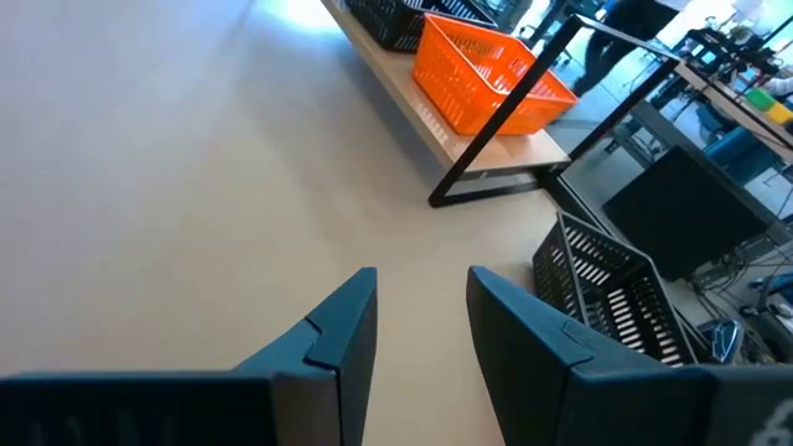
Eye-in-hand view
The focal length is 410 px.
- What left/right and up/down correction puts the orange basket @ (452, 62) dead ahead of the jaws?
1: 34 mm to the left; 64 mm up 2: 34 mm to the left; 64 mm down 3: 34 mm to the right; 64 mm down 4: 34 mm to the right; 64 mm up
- 4: 34 mm to the right; 64 mm up
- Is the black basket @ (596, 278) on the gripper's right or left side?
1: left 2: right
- 2: right
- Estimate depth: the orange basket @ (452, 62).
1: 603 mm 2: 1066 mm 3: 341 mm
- 3: 341 mm
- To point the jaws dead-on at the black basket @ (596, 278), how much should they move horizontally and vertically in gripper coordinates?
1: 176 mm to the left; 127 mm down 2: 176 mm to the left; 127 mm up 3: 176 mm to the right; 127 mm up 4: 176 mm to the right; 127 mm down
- 4: 176 mm to the right; 127 mm down
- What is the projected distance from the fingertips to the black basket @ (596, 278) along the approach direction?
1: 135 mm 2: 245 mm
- 2: 245 mm
